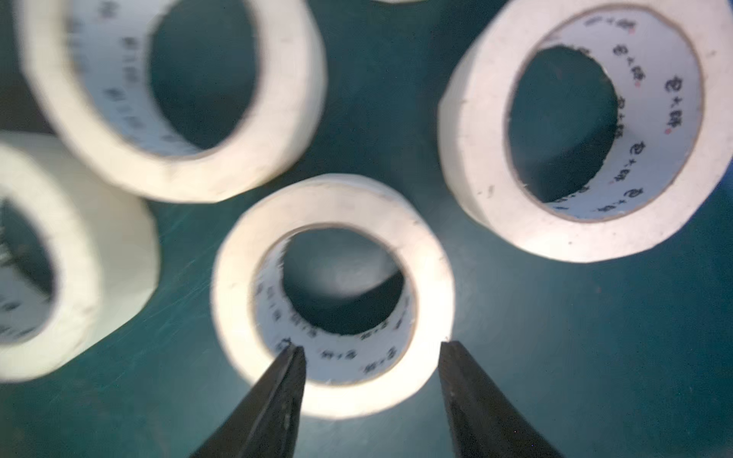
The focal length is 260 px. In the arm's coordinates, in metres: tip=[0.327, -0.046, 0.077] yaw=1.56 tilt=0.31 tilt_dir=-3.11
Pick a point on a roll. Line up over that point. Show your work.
Roll: pixel (367, 369)
Where the gripper would land: (367, 291)
Gap right in the picture: about 0.000 m
Gap up in the picture: about -0.026 m
Picture right, in the arm's axes = (cos(yaw), sin(yaw)) = (cos(1.56), sin(1.56)) = (0.011, 1.000)
Picture up, in the arm's axes = (-sin(yaw), cos(yaw)) = (-1.000, 0.011)
Move = gap right * picture right + gap up * picture up = 0.000 * (0.011, 1.000) + (-0.026) * (-1.000, 0.011) = (0.026, 0.000) m
New position = tip + move = (0.327, -0.046) + (0.026, 0.000) = (0.353, -0.046) m
Length of the move = sqrt(0.026^2 + 0.000^2) = 0.026 m
Lined up before the move (within 0.02 m)? 0.026 >= 0.02, so no
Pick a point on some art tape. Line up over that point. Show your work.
Art tape: pixel (92, 224)
Where the gripper would land: (367, 291)
Gap right in the picture: about -0.130 m
Gap up in the picture: about 0.045 m
Picture right, in the arm's axes = (cos(yaw), sin(yaw)) = (cos(1.56), sin(1.56)) = (0.011, 1.000)
Picture up, in the arm's axes = (-sin(yaw), cos(yaw)) = (-1.000, 0.011)
Move = gap right * picture right + gap up * picture up = -0.130 * (0.011, 1.000) + 0.045 * (-1.000, 0.011) = (-0.046, -0.130) m
New position = tip + move = (0.327, -0.046) + (-0.046, -0.130) = (0.281, -0.176) m
Length of the move = sqrt((-0.046)^2 + (-0.130)^2) = 0.138 m
Lined up before the move (within 0.02 m)? 0.138 >= 0.02, so no
